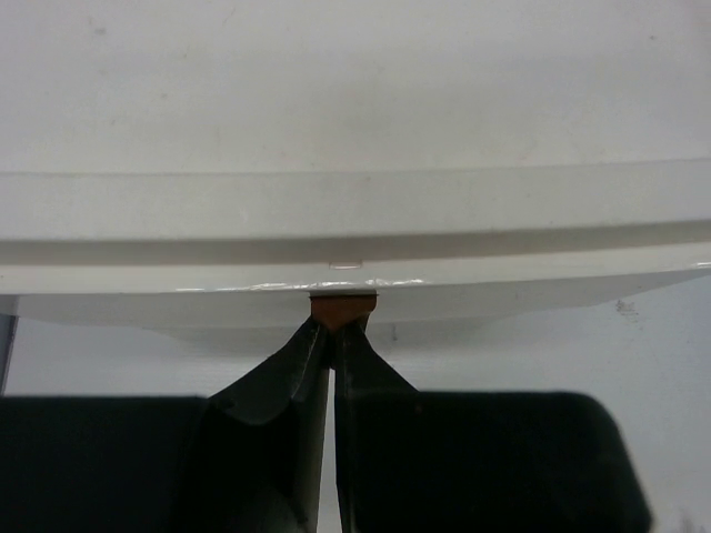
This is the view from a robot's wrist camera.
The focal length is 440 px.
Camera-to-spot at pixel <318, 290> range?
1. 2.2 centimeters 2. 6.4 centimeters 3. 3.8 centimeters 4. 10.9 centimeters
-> 4
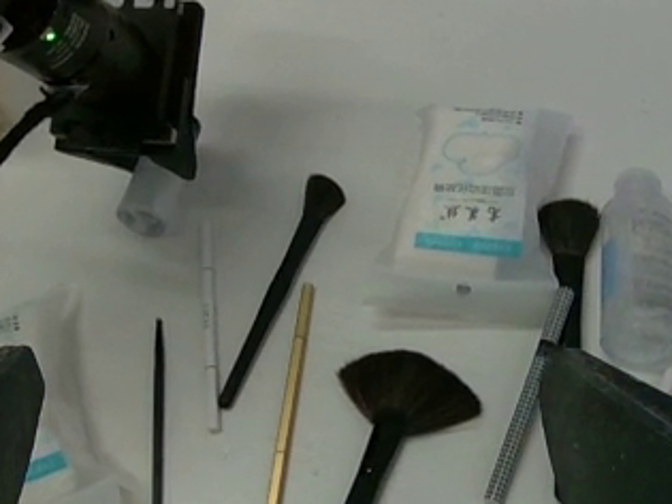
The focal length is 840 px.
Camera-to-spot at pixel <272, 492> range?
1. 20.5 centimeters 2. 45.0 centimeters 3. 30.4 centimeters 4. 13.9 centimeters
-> 2
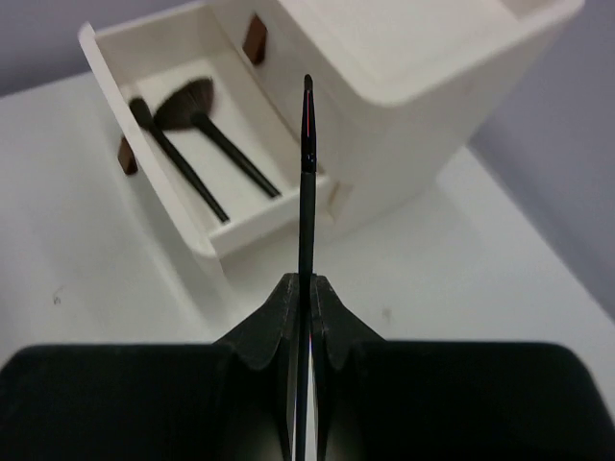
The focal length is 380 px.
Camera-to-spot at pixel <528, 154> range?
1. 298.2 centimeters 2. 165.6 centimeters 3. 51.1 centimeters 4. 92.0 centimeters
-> 3
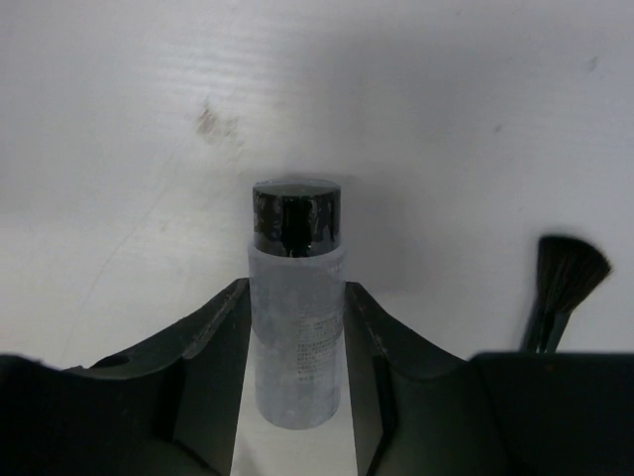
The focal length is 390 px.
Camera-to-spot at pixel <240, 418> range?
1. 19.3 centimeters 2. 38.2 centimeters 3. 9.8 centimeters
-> 1
